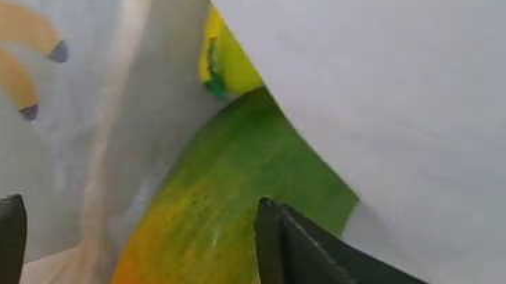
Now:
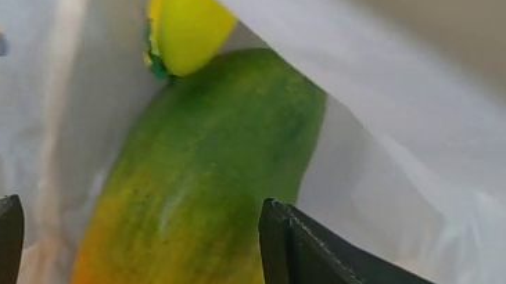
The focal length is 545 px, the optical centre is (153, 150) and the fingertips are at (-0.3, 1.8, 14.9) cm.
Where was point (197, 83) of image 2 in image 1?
[259, 107]
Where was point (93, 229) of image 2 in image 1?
[142, 234]
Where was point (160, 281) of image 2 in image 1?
out of view
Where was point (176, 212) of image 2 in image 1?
[232, 228]
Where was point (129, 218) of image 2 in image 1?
[185, 227]
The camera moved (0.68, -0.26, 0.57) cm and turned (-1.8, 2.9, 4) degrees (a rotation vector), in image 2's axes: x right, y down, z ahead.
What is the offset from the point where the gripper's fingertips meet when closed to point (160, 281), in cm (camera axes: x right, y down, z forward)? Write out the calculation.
In image 1: out of view, so can't triangulate
Depth by eye ≈ 15.4 cm
Right of the camera = (x - centre x) · depth / focal length = (160 - 153) · 15.4 / 545 = 0.2 cm
Down from the camera = (y - centre y) · depth / focal length = (281 - 150) · 15.4 / 545 = 3.7 cm
From the fingertips = (right, down, depth) - fingertips = (0.2, 3.7, 15.4) - (-0.3, 1.8, 14.9) = (0.5, 1.9, 0.5) cm
Between the fingers? maybe
